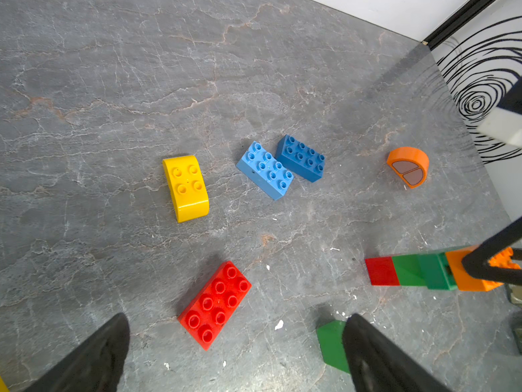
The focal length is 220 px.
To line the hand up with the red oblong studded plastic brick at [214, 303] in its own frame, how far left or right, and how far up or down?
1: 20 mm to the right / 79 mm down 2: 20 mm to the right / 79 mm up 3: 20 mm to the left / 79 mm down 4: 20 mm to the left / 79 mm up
3: 20 mm to the left / 79 mm down

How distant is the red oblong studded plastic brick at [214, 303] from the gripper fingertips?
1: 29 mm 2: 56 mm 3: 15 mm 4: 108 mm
4: 108 mm

